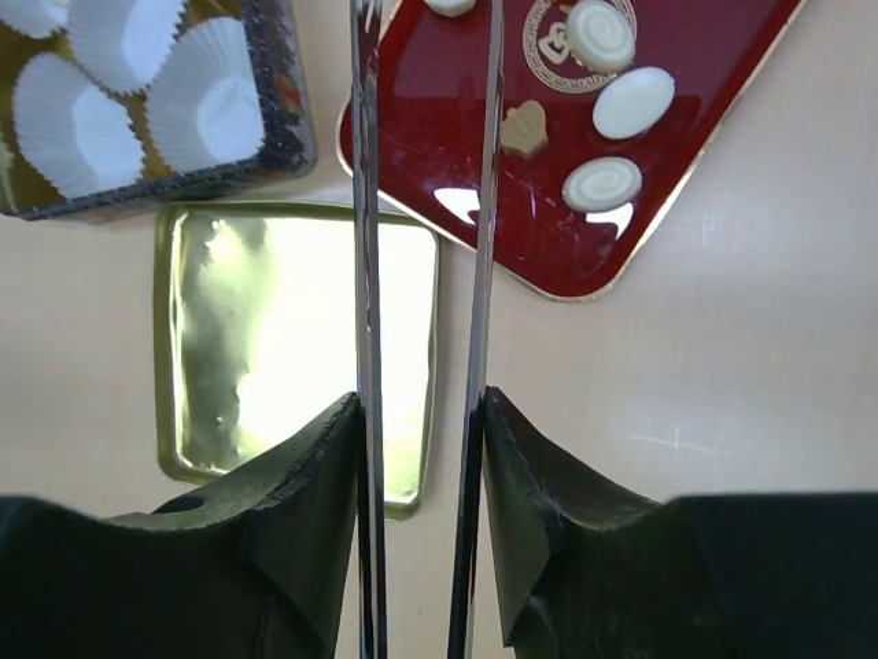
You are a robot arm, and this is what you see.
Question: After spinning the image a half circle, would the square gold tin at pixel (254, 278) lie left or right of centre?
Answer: right

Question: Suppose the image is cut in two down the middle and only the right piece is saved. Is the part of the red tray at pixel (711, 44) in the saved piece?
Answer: yes

